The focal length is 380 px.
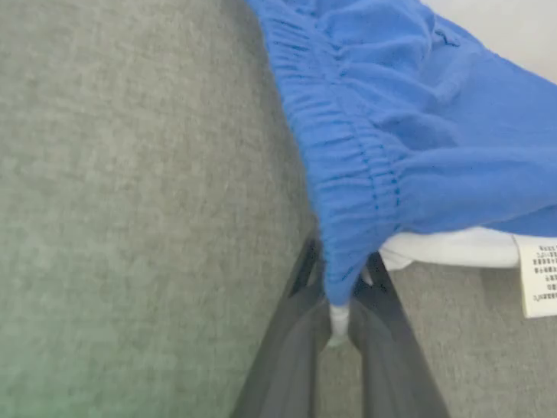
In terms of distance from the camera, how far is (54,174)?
9.1cm

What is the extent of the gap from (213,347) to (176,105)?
0.065 meters

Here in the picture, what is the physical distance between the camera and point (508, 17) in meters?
0.360

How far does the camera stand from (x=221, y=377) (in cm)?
9.0

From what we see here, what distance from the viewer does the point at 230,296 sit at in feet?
0.320

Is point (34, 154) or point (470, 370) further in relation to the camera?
point (470, 370)

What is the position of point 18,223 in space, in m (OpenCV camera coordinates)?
(-0.051, 0.003, 0.086)

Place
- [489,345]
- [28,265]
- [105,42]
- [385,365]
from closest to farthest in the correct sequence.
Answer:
[385,365] → [28,265] → [105,42] → [489,345]

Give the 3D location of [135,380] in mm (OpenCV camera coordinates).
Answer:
(-28, 34, 84)

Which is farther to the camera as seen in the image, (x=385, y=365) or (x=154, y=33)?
(x=154, y=33)

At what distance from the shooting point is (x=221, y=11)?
13.2 cm

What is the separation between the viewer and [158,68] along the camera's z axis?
0.113 meters

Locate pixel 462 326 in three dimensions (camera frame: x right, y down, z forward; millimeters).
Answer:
(64, 42, 126)

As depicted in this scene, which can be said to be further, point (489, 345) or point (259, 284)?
point (489, 345)

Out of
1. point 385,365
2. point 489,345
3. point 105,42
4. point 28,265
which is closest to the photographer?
point 385,365

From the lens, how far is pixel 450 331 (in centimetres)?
12.3

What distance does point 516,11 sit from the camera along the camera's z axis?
35.1cm

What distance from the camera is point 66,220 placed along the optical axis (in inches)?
3.51

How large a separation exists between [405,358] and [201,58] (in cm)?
10.3

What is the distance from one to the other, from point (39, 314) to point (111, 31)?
0.075 m

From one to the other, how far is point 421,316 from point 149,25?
12.4 cm

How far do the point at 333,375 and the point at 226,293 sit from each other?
0.035m
